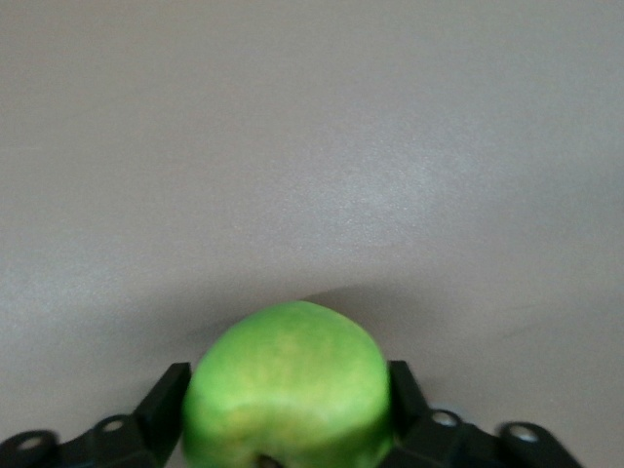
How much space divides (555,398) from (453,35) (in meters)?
0.173

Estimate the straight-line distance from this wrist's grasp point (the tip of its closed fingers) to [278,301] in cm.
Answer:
3.2

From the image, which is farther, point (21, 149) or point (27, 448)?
point (21, 149)

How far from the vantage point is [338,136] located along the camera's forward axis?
0.177m

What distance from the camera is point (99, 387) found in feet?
0.585

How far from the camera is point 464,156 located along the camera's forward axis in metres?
0.174

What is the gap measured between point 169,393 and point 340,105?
0.140 metres

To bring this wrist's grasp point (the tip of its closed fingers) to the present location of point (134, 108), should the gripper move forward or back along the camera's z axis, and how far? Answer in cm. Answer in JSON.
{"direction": "forward", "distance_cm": 1.9}

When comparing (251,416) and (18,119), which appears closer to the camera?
(251,416)

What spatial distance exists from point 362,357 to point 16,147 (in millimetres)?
193

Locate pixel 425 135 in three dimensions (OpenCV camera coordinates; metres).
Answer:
(0.052, -0.047, 0.175)

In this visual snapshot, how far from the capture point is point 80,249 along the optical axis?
181mm

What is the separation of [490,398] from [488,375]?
1.0cm

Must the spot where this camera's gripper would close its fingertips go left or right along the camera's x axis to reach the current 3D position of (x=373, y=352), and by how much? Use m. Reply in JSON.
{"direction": "right", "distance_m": 0.032}

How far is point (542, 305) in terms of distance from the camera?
170 millimetres

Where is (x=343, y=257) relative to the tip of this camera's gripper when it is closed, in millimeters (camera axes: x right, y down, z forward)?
(24, -49, 11)

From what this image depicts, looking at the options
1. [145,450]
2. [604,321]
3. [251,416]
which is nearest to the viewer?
[145,450]

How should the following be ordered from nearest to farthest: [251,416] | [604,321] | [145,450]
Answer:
[145,450] < [251,416] < [604,321]

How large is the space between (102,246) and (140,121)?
63mm

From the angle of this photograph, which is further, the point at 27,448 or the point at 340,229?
the point at 340,229

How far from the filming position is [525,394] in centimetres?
16.9

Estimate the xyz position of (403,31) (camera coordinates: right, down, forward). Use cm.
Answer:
(4.2, -9.7, 17.7)

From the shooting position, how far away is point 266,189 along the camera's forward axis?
0.178 m

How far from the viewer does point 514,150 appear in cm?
17.3

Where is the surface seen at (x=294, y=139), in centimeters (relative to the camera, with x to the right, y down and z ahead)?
(-0.9, -4.5, 17.8)

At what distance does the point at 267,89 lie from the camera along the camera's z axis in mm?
180

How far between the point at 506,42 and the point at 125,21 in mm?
184
